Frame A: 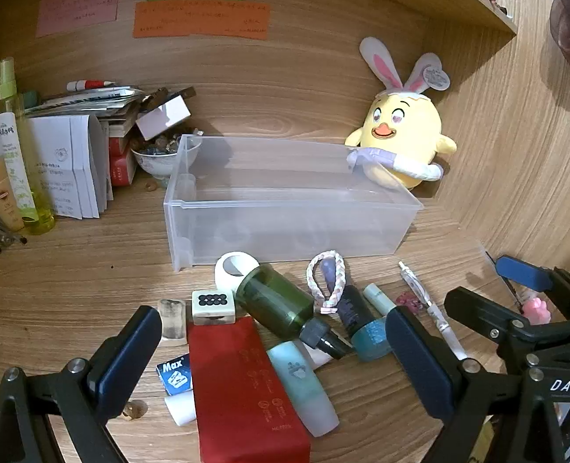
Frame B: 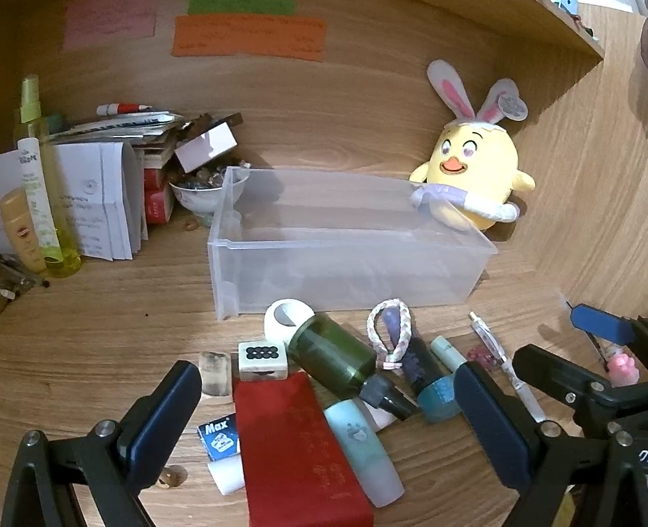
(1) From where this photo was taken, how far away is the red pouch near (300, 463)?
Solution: 5.1 inches
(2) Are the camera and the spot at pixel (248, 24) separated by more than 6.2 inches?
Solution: yes
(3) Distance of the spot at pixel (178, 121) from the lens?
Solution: 11.8 inches
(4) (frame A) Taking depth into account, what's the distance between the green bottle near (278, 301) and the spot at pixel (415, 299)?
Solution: 6.3 inches
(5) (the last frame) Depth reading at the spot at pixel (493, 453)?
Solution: 2.6 inches
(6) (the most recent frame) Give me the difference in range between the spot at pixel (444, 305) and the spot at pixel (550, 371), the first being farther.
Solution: 7.8 inches
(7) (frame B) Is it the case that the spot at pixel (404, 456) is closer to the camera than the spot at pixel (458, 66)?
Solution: yes
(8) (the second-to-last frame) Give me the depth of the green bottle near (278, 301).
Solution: 7.5 inches
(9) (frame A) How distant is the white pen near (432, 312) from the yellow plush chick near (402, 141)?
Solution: 10.6 inches
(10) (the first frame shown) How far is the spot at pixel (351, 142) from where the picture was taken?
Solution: 19.5 inches
